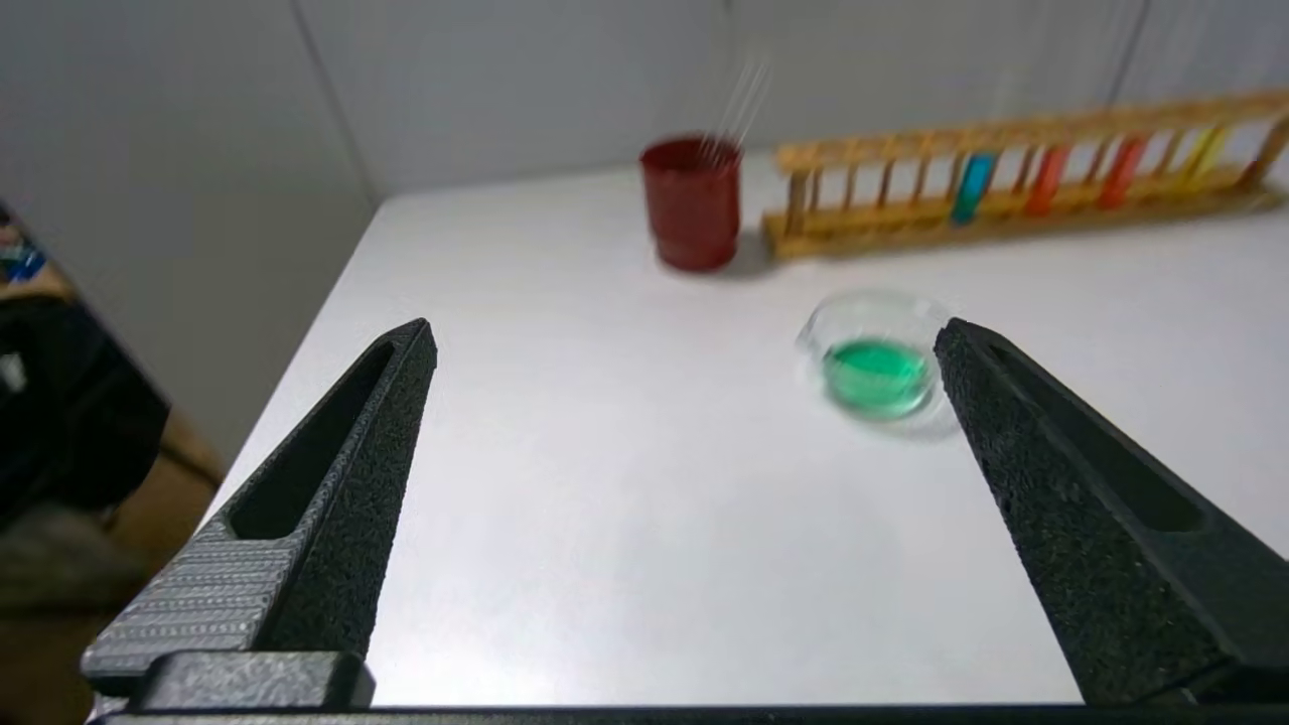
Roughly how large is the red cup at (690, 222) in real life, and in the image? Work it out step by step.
True size ≈ 11.2 cm
Opposite edges: (690, 136), (690, 270)
Apparent size = 270 − 136 = 134 px
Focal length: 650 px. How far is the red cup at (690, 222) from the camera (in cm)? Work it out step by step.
Depth = focal length × true size ÷ apparent size = 650 × 11.2 ÷ 134 = 54.3 cm
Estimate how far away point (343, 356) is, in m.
0.506
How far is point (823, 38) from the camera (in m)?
0.626
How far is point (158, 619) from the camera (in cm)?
6.5
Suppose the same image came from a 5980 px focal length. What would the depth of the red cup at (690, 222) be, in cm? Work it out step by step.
Depth = focal length × true size ÷ apparent size = 5980 × 11.2 ÷ 134 = 499.8 cm
